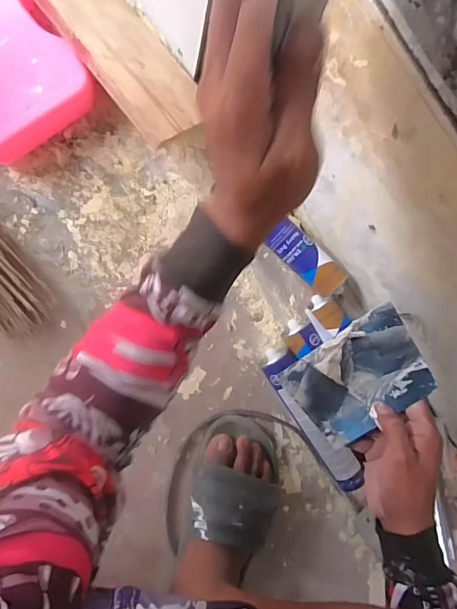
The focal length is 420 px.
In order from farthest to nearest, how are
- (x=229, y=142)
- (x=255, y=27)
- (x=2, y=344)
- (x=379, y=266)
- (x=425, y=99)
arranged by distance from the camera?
(x=2, y=344) > (x=379, y=266) > (x=425, y=99) > (x=229, y=142) > (x=255, y=27)

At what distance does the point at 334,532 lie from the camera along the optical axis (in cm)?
62.3

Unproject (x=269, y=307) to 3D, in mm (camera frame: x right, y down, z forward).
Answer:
(58, 5, 604)

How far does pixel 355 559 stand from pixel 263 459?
22.4cm

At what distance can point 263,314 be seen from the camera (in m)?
0.602

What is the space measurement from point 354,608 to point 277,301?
0.362 metres

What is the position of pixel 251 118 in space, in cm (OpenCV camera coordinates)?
(1.1, -9.2, 21.1)

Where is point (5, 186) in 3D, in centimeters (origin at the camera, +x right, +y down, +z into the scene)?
(-28.8, -15.3, 54.8)

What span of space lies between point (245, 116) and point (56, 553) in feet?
0.818

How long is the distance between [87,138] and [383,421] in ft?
1.639

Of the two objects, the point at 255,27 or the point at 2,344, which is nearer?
the point at 255,27

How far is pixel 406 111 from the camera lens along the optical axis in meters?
0.324

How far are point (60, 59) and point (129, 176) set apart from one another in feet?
0.506

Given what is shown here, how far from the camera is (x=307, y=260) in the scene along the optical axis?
55.9cm

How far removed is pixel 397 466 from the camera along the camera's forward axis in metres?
0.399

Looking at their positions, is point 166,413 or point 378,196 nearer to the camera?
point 378,196

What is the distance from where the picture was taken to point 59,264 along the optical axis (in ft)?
1.835

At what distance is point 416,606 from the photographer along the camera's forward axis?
391mm

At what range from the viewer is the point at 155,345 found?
303mm

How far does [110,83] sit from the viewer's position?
0.500 m

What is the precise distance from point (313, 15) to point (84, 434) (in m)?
0.290

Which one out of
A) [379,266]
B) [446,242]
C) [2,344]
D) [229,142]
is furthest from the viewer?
[2,344]

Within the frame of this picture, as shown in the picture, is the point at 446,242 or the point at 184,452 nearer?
the point at 446,242
